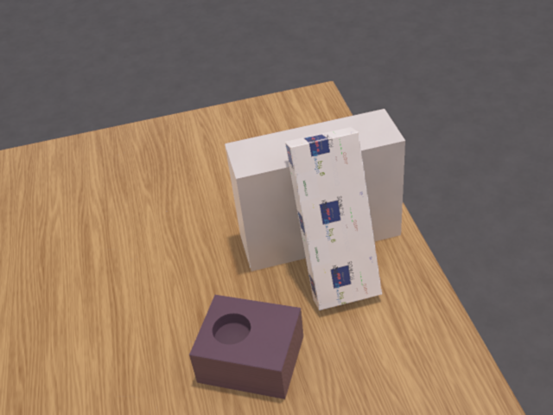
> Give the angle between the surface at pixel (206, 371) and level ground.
90°
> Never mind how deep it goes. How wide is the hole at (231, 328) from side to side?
29 millimeters
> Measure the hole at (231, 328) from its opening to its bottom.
11 millimeters
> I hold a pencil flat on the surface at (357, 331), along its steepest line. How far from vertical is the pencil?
90°
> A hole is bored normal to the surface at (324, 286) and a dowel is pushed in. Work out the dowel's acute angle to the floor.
24°
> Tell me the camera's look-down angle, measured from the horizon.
42°
